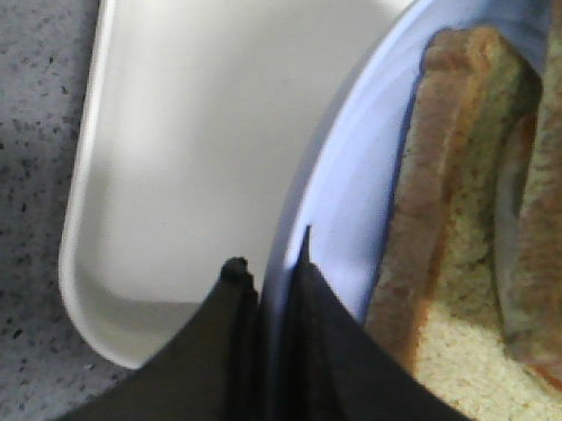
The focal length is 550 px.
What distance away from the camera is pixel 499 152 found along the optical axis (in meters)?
0.160

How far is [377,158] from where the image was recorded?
156 mm

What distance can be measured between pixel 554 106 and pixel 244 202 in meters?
0.124

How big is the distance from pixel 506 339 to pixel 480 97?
2.57 inches

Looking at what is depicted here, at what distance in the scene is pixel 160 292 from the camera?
0.198 metres

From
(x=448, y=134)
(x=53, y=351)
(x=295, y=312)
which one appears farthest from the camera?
(x=53, y=351)

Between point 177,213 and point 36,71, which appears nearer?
point 36,71

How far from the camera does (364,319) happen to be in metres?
0.156

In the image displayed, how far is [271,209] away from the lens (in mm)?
236

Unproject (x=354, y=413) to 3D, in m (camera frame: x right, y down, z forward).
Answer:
(0.008, 0.023, 0.066)

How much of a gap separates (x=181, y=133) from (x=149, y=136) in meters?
0.014

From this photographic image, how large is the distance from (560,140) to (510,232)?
3.2 cm

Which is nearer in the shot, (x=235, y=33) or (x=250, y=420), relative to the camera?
(x=250, y=420)

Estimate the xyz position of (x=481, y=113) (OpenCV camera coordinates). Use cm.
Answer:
(5.7, -2.8, 15.6)

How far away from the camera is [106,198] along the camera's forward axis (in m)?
0.185

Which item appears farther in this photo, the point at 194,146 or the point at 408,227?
the point at 194,146

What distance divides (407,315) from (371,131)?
50mm

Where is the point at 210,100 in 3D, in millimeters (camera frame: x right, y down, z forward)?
(-28, -43, 216)

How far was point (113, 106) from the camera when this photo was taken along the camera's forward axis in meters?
0.189

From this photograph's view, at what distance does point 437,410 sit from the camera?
0.070m

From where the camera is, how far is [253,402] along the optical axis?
106mm

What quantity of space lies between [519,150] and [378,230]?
4.6cm

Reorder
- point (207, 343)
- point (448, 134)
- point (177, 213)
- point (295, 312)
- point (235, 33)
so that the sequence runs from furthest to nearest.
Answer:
point (235, 33)
point (177, 213)
point (448, 134)
point (295, 312)
point (207, 343)
